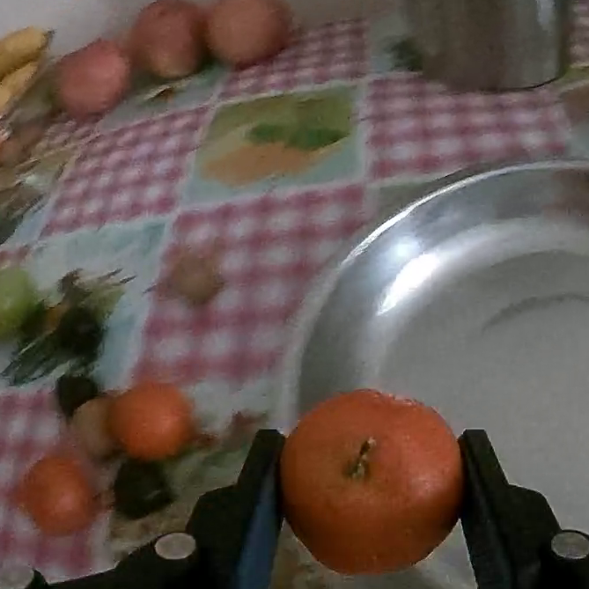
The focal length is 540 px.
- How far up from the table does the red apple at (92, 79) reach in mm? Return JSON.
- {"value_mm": 54}
